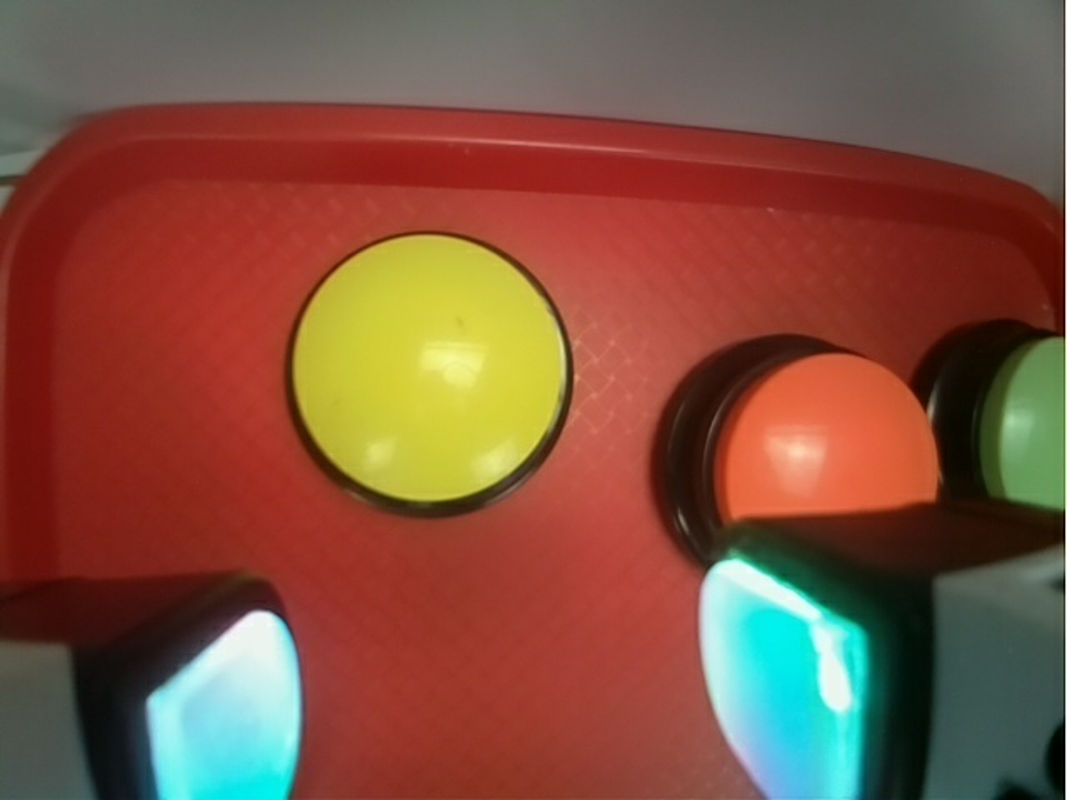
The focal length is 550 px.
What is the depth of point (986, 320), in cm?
20.2
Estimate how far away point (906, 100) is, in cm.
15.7
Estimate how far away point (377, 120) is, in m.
0.163
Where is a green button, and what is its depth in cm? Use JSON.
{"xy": [1021, 420], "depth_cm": 16.7}
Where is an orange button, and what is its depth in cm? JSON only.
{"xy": [829, 440], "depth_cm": 15.5}
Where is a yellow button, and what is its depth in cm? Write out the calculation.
Location: (430, 369)
Edges: (313, 293), (541, 444)
Span in the image = √((541 − 313)² + (444 − 293)²) = 273 px
Actual span ≈ 7.2 cm
Depth = focal length × actual span / span in the image = 550 × 7.2 / 273 = 14.5 cm
